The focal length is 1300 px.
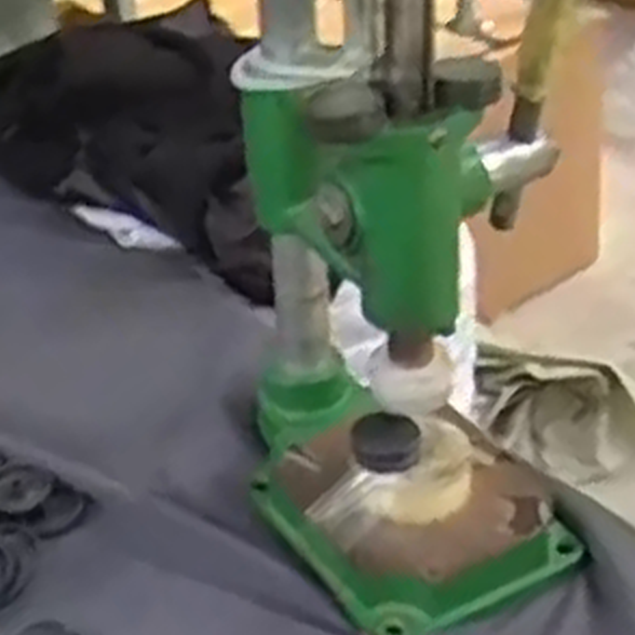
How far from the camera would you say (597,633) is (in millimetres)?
595

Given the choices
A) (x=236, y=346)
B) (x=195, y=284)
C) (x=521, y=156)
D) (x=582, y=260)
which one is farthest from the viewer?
(x=582, y=260)

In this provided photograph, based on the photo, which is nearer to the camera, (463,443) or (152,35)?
(463,443)

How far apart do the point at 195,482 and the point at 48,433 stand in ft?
0.334

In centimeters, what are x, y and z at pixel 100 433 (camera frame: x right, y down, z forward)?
(-12.0, 6.4, 72.9)

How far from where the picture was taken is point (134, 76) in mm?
976

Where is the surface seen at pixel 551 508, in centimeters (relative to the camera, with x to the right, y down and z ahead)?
(11.3, 9.2, 63.2)

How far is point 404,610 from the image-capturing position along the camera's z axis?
0.599 m

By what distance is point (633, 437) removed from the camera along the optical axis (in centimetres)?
147.7

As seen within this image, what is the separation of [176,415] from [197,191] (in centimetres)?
20.5

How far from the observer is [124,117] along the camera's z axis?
969 millimetres

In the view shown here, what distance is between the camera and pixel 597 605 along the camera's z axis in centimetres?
60.6

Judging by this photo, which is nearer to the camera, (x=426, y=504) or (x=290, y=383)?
(x=426, y=504)

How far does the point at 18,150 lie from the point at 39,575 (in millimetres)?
475

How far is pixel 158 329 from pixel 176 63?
259 millimetres

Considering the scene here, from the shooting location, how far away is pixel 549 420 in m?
1.488

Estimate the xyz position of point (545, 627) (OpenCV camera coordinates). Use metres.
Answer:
(0.104, 0.141, 0.602)

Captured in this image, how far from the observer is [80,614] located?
0.611m

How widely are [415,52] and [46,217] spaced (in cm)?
49.8

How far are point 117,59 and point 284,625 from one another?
52.0cm

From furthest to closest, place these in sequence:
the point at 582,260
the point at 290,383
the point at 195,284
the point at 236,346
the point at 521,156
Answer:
the point at 582,260, the point at 195,284, the point at 236,346, the point at 290,383, the point at 521,156

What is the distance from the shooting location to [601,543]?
24.84 inches
